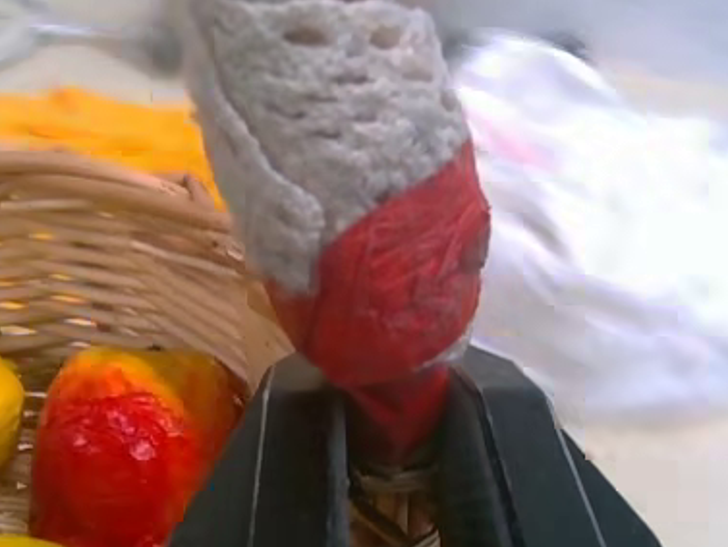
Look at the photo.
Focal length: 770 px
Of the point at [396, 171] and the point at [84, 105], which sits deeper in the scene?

the point at [84, 105]

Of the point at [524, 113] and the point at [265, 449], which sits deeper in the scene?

the point at [524, 113]

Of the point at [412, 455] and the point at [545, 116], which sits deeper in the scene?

the point at [545, 116]

